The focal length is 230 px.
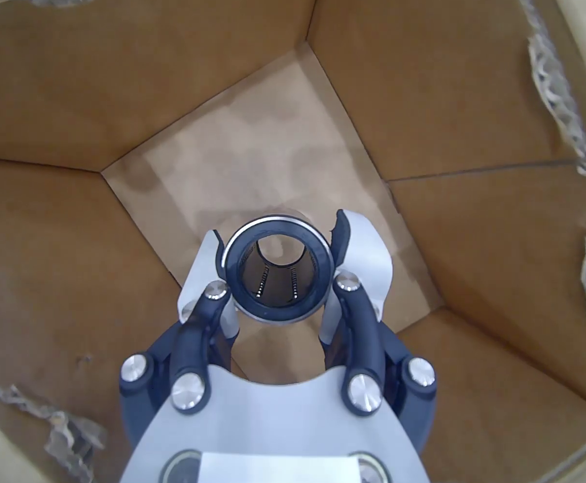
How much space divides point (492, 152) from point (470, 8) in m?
0.060

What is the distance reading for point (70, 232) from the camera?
135 mm

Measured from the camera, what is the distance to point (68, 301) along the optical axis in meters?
0.114

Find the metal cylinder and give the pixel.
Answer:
[279,274]

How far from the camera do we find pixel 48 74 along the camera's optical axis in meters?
0.085

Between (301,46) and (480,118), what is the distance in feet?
0.520

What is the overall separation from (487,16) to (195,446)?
15.7 cm

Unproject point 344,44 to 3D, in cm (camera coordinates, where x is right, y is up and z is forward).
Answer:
(3.4, 13.4, 14.7)

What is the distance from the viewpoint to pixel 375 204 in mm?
217

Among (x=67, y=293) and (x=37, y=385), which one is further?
(x=67, y=293)

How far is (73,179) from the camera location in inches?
6.15

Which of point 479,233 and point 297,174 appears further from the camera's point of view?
point 297,174

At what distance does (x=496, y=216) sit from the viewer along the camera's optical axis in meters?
0.122

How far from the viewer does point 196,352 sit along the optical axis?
0.067 meters

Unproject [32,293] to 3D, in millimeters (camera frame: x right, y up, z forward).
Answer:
(-124, -25, 98)

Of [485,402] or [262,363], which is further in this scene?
[262,363]

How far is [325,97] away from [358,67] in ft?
0.157

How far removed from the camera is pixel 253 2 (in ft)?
0.377
